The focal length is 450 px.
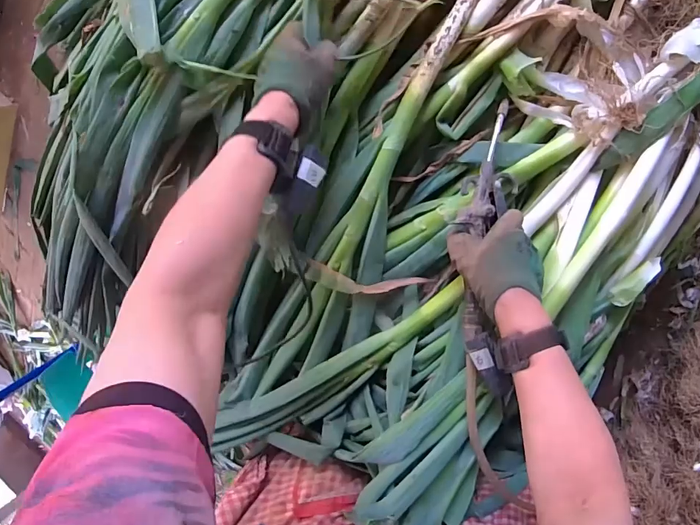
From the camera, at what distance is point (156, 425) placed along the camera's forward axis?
0.661 feet

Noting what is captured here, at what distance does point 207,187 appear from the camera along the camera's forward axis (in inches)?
12.64

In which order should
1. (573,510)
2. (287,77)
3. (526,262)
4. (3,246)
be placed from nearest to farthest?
(573,510) < (287,77) < (526,262) < (3,246)

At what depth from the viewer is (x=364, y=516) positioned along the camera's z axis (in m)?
0.496

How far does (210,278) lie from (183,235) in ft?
0.115

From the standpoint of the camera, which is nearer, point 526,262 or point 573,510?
point 573,510

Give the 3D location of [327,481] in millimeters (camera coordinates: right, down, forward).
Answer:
(-30, 307, 581)

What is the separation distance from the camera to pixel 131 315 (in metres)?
0.264

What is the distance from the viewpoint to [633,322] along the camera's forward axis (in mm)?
989

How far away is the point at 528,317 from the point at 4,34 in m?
1.818

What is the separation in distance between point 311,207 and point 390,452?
320 millimetres

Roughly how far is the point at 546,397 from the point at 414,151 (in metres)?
0.331

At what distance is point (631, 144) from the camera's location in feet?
1.464

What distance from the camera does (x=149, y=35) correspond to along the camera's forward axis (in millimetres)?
435

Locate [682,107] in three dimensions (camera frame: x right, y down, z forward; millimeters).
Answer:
(407, -177, 417)

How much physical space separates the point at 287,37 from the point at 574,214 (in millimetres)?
383

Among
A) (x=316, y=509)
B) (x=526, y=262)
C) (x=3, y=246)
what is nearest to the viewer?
(x=526, y=262)

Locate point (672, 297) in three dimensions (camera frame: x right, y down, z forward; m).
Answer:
(0.804, 0.108, 0.924)

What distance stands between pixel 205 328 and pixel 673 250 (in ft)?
2.302

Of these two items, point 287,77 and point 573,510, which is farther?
point 287,77

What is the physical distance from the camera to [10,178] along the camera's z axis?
4.406 feet

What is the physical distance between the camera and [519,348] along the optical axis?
39.6cm
